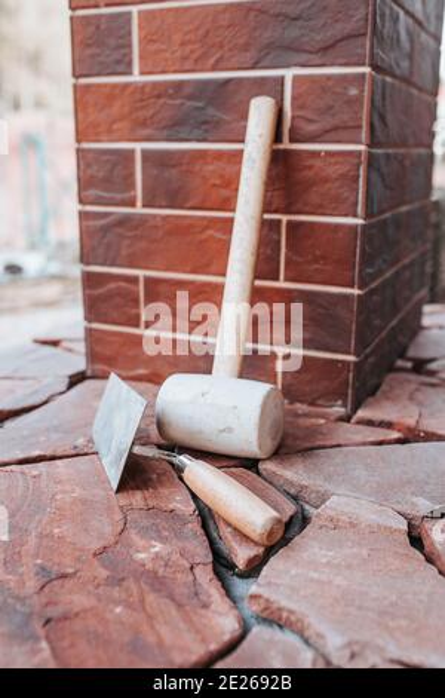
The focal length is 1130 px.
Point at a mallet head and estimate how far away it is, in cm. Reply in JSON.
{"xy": [221, 415], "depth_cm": 104.5}
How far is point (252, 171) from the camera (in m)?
1.107
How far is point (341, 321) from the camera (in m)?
1.147
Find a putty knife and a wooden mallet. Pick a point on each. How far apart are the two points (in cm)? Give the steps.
Putty knife: pixel (192, 470), depth: about 98.1 cm
Wooden mallet: pixel (224, 391), depth: about 105.3 cm
Difference in the image plane: about 7.1 cm
Depth difference = 105.3 - 98.1 = 7.2 cm
Distance = sqrt(difference in the image plane^2 + depth difference^2) = sqrt(7.1^2 + 7.2^2) = 10.1 cm
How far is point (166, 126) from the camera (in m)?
1.174
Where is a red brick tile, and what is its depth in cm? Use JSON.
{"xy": [223, 181], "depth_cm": 116.4}
